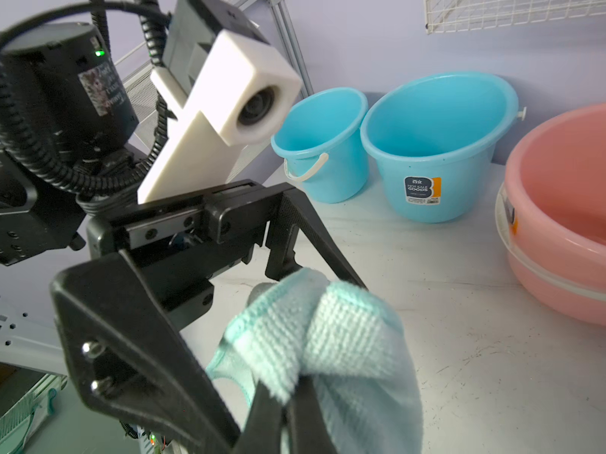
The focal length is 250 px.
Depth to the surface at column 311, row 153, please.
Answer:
Approx. 502 mm
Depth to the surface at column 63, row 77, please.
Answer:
Approx. 121 mm
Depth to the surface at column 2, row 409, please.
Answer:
Approx. 639 mm
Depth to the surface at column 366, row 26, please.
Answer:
Approx. 563 mm
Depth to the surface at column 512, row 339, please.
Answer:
Approx. 379 mm
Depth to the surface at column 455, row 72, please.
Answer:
Approx. 470 mm
